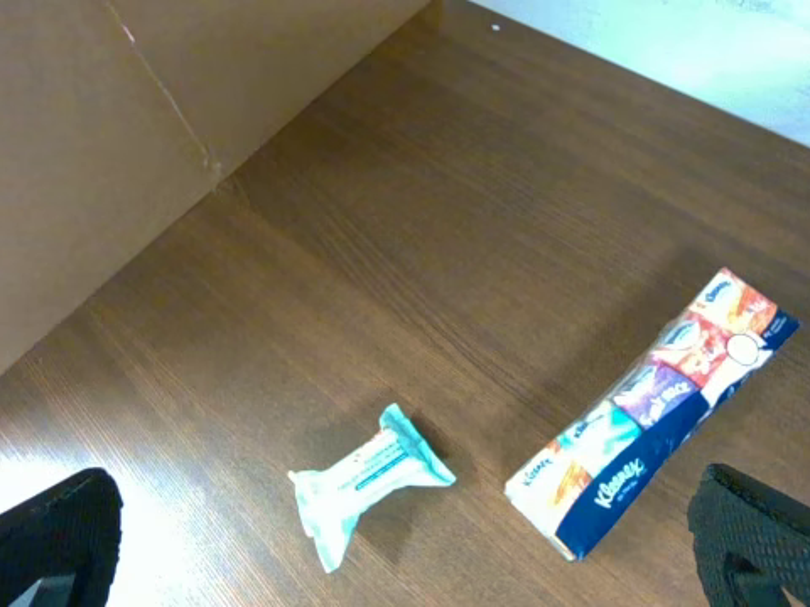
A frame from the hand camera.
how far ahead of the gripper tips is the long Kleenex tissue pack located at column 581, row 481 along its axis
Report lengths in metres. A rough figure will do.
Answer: Roughly 0.23 m ahead of the tips.
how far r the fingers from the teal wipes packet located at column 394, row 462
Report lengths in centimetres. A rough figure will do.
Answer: The gap is 36 cm.
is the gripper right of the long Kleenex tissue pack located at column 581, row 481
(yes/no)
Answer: No
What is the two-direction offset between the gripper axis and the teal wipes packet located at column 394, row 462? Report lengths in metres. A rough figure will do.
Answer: It's 0.03 m left and 0.23 m down in the gripper's frame.
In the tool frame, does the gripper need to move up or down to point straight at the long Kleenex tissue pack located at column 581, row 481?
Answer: Move the gripper down.
